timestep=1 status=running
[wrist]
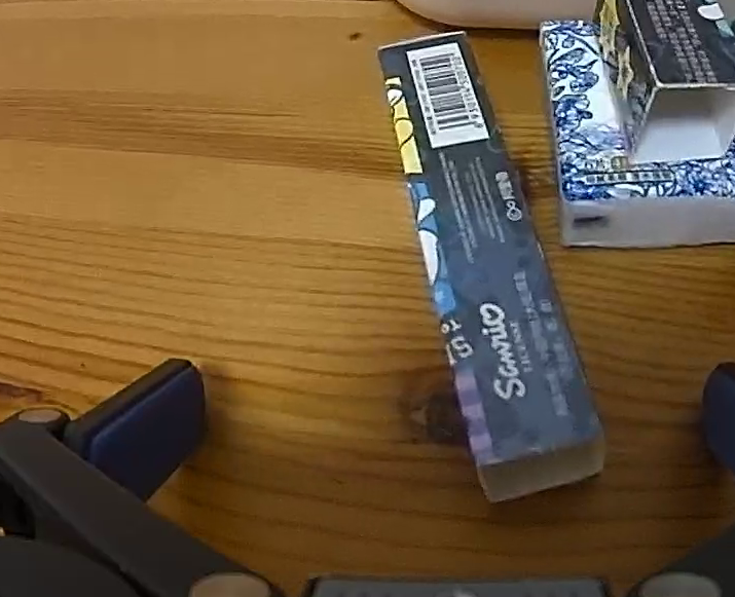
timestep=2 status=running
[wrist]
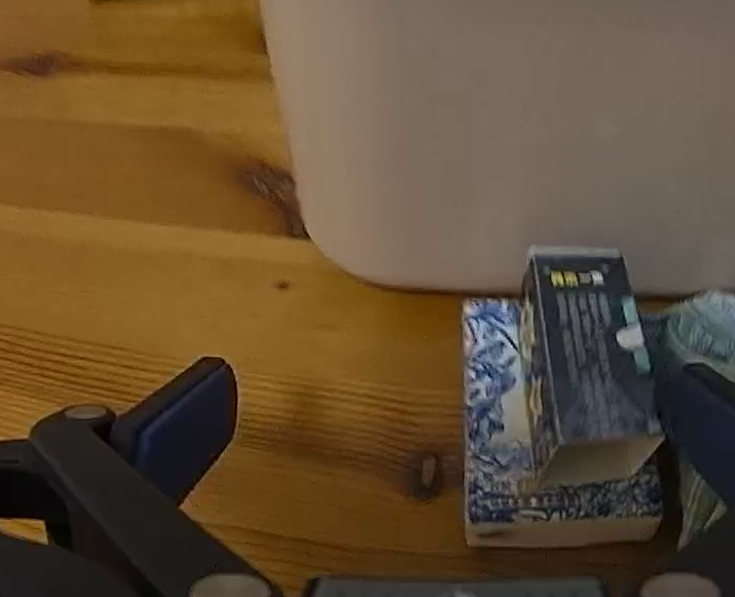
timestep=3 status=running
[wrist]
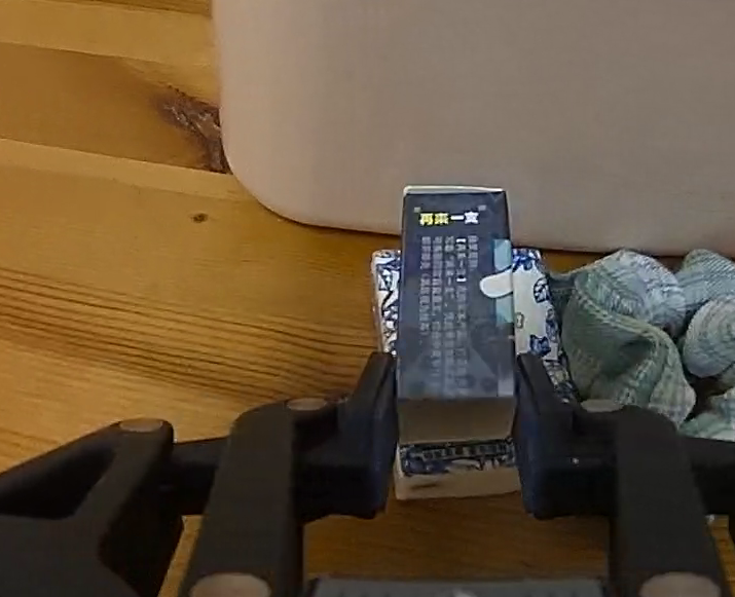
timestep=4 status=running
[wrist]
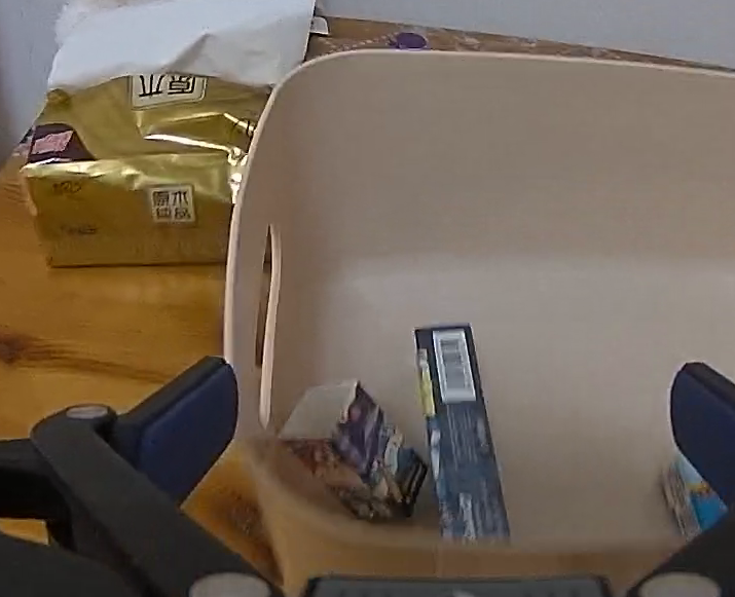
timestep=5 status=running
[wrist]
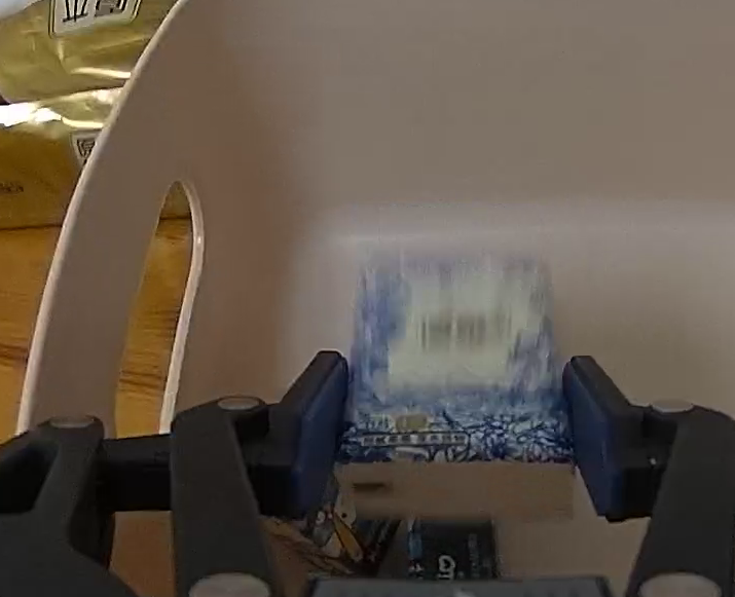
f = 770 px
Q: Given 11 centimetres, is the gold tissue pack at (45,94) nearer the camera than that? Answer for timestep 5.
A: no
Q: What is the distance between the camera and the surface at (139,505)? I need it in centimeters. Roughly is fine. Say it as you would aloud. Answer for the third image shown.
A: nine centimetres
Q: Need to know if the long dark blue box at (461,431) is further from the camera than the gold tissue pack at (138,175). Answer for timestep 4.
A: no
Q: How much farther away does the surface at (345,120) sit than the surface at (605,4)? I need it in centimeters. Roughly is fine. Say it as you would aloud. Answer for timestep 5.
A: four centimetres
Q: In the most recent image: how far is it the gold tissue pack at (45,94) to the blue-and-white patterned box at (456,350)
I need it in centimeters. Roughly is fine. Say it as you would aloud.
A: nineteen centimetres
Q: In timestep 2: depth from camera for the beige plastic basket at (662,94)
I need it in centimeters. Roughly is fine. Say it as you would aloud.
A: fifteen centimetres
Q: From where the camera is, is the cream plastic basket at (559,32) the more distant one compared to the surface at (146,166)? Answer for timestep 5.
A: yes
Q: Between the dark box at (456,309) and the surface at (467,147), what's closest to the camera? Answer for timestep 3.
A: the dark box at (456,309)
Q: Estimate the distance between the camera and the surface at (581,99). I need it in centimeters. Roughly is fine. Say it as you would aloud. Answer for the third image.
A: seventeen centimetres
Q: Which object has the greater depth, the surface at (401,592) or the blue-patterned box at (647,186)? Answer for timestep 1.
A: the blue-patterned box at (647,186)
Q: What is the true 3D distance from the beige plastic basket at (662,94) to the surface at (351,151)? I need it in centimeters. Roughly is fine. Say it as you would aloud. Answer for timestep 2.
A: seven centimetres
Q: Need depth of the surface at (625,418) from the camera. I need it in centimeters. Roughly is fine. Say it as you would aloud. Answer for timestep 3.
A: ten centimetres
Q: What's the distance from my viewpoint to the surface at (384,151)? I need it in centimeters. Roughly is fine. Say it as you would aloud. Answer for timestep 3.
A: nineteen centimetres
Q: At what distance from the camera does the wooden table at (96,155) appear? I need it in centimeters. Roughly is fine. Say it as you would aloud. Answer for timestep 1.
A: twenty-one centimetres
